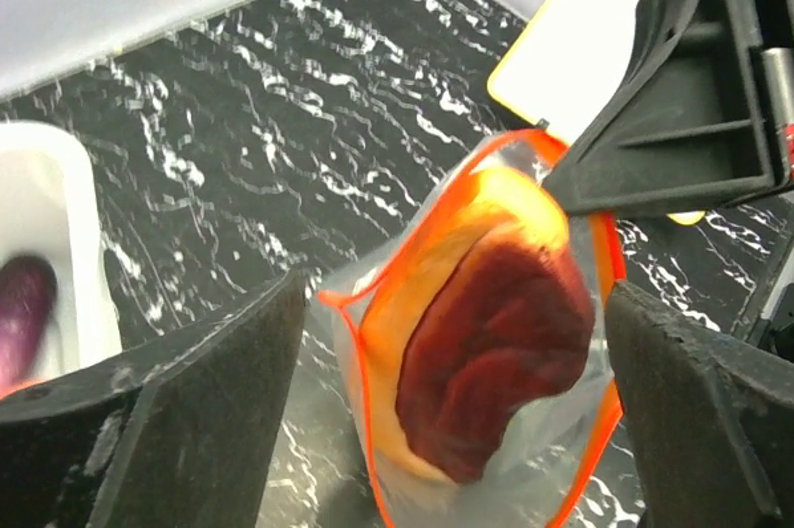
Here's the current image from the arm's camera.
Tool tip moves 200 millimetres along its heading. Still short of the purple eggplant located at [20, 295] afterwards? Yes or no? No.
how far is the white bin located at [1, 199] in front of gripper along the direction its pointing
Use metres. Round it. 0.18 metres.
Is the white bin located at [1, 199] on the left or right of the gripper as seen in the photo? Left.
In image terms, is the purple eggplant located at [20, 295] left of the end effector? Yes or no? Yes.
